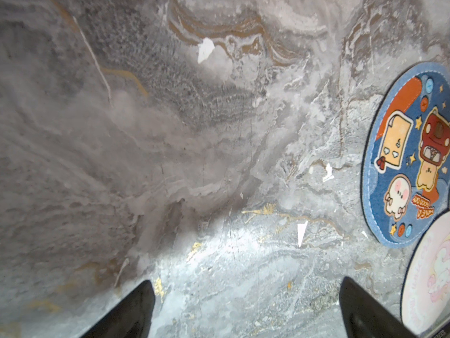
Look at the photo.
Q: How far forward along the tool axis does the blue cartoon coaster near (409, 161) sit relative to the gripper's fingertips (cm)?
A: About 12.1 centimeters
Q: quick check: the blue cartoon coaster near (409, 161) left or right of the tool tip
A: Right
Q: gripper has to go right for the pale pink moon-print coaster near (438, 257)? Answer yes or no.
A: Yes
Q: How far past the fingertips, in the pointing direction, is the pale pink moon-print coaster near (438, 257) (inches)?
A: About 5.1 inches
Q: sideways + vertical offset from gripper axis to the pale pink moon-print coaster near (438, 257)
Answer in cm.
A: Right 26.6 centimeters, then down 12.9 centimeters
